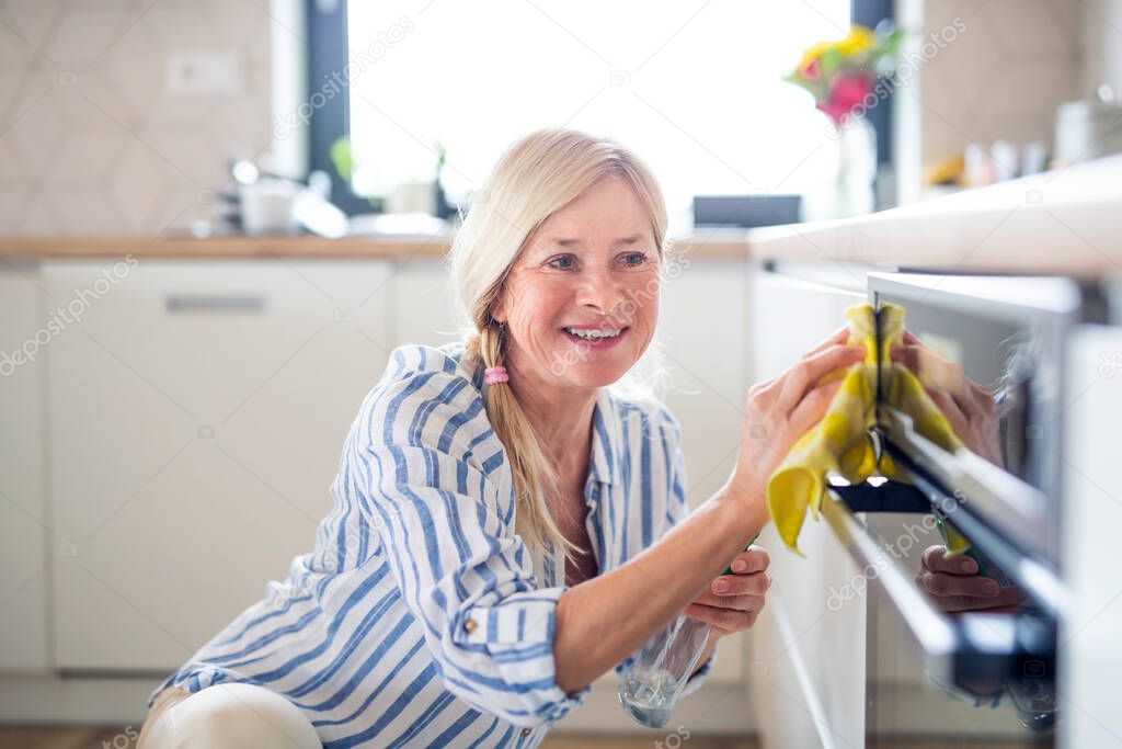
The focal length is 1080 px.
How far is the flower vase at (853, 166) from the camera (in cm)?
197.8
